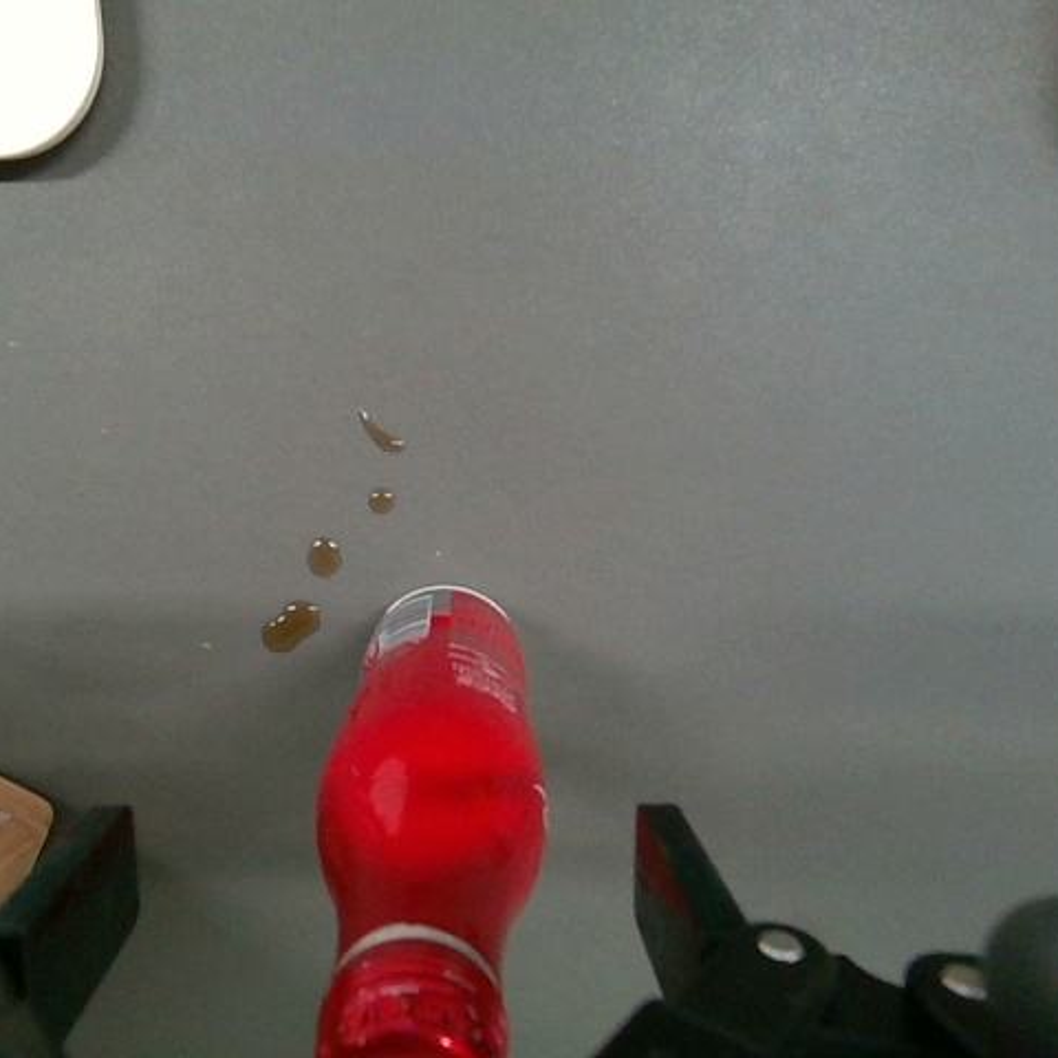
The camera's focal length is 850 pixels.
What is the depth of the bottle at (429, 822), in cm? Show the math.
Actual span ≈ 4.7 cm
Edges: (318, 822), (545, 822)
Apparent span = 545 - 318 = 227 px
Depth = focal length * actual span / apparent span = 850 * 4.7 / 227 = 17.6 cm
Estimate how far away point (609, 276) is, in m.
0.27
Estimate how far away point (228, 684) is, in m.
0.30
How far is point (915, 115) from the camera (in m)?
0.26
